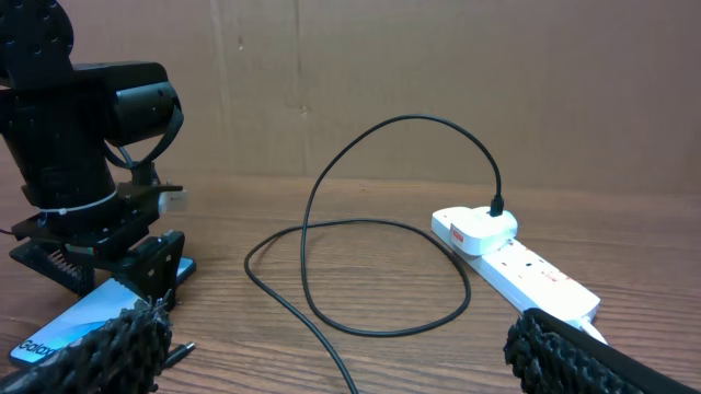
- Compare the depth of pixel (468, 287) and pixel (578, 192). Which is farther?
- Pixel (578, 192)
- Compare the depth of pixel (684, 273) and pixel (379, 153). Which is farther?
- Pixel (379, 153)
- Compare the depth of pixel (161, 290) and pixel (662, 183). Which is farther?
- Pixel (662, 183)
- What's the distance from my viewpoint to pixel (544, 42)? A rough figure will do. Say it as you would aloud.
- Fifty-one centimetres
- What is the distance between pixel (468, 287) and pixel (161, 290), measured point to point? A rough figure will do. Say it as you would aloud.
- Thirty centimetres
